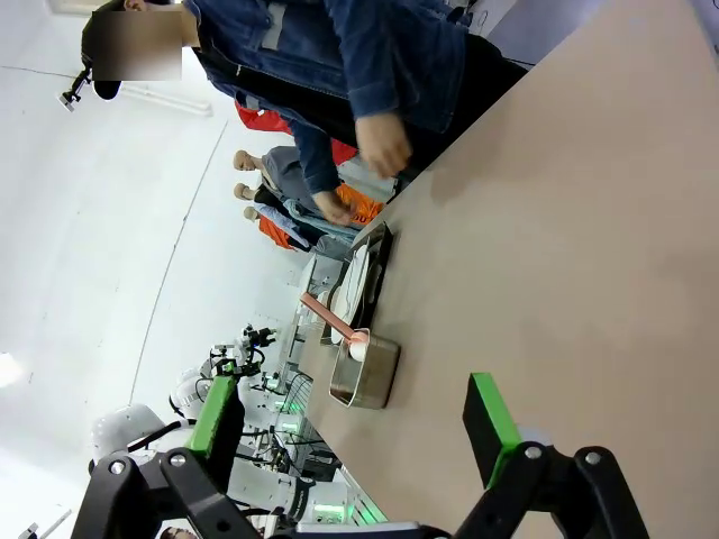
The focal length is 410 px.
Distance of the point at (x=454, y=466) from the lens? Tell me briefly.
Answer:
Depth: 37.4 cm.
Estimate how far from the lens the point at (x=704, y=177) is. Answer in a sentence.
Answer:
Its depth is about 19.0 cm.
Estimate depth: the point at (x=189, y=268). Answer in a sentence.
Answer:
That's 361.5 cm.
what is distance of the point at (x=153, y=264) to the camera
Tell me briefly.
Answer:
Roughly 347.2 cm.
